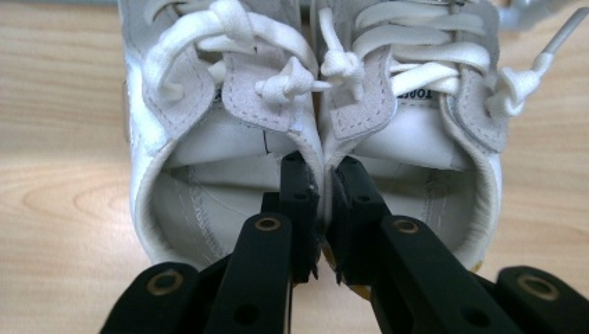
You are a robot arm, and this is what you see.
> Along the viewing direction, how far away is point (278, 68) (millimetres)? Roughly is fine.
Around 84 mm
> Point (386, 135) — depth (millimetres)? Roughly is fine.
Around 91 mm
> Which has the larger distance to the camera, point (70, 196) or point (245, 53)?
Point (70, 196)
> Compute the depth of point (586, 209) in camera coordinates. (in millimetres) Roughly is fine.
Around 184 mm
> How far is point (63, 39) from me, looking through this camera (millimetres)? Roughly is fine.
Around 171 mm
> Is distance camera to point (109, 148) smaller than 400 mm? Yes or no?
Yes
